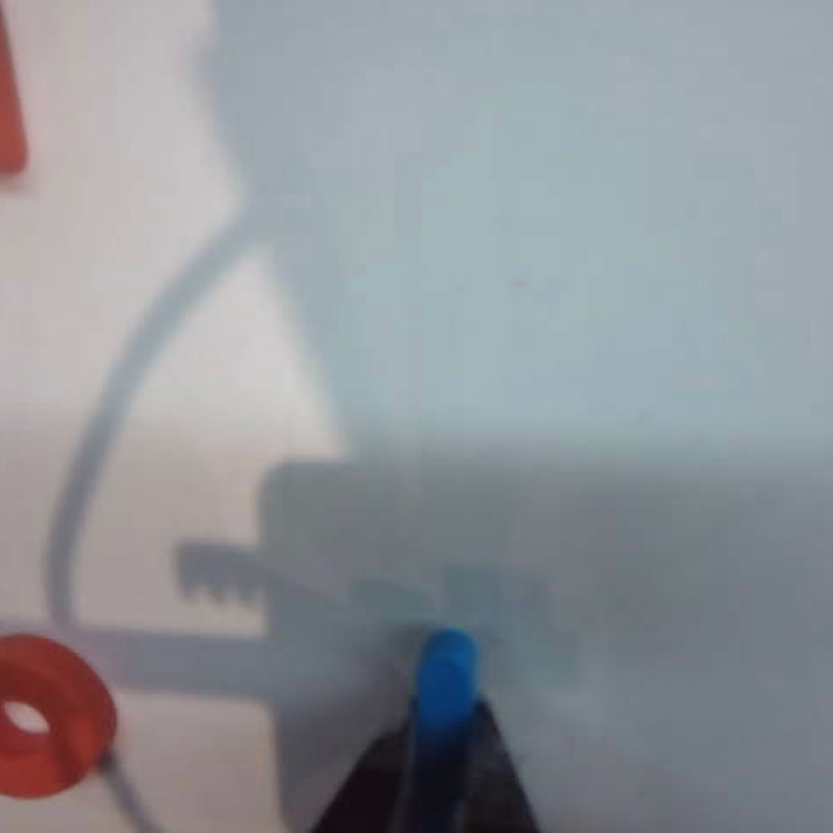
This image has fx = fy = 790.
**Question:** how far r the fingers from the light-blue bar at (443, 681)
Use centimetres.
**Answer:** 0.5 cm

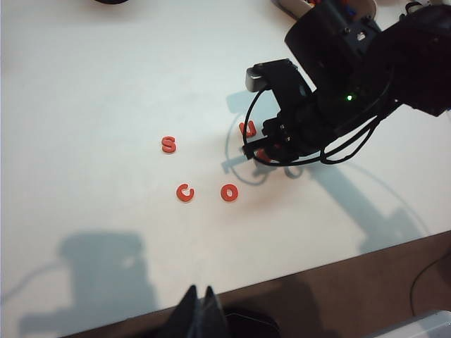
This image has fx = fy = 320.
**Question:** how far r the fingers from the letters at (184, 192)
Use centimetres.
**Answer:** 35.3 cm

